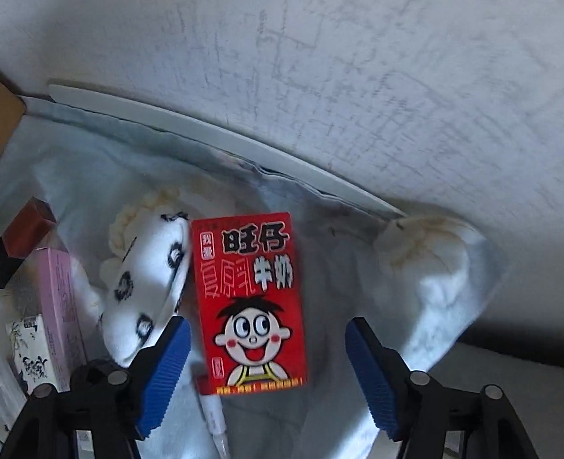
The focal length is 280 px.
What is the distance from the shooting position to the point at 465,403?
2.26 inches

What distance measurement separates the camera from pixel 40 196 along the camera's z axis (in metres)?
0.140

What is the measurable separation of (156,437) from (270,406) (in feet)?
0.248

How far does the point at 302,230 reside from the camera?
0.160m

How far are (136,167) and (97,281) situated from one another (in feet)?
0.246

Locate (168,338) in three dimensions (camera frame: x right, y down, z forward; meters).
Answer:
(-0.041, 0.039, 0.089)

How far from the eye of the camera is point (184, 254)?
0.382ft

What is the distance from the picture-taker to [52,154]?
146 mm

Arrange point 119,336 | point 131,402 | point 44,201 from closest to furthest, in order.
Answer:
point 131,402, point 119,336, point 44,201

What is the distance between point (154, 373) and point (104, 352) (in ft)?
0.305

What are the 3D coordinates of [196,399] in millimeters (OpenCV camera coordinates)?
(-48, 98, 133)

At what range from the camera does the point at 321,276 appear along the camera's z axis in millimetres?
154

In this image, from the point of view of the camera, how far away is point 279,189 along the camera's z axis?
0.530ft

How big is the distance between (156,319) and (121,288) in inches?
0.84

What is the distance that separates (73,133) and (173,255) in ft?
0.450

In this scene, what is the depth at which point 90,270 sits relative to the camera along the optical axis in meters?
0.138

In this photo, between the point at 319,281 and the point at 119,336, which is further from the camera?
the point at 319,281

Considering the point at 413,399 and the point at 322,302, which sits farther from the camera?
the point at 322,302

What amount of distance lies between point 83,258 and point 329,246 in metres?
0.151

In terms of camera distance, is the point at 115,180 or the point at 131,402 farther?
the point at 115,180

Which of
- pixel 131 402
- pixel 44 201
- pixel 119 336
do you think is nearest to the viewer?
pixel 131 402

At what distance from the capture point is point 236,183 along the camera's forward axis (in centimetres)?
16.1

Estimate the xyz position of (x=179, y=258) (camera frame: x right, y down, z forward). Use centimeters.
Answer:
(-4.5, 1.2, 11.5)
